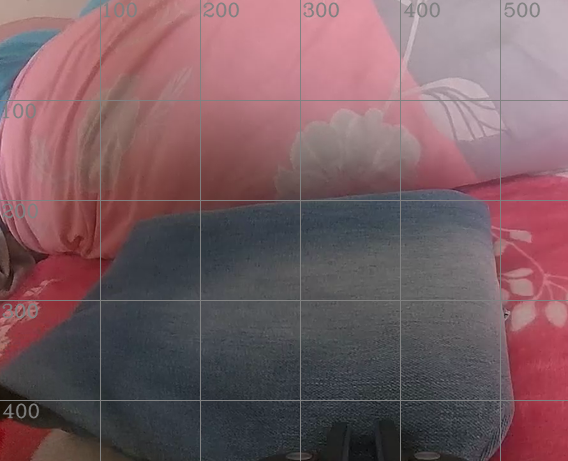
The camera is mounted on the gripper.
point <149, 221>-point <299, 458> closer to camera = point <299, 458>
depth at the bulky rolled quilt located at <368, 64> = 31 centimeters
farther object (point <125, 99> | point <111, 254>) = point <111, 254>
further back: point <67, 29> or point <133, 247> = point <67, 29>
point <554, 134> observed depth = 29 centimeters
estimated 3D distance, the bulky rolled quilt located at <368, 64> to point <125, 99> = 20 centimeters
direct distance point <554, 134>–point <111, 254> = 41 centimeters
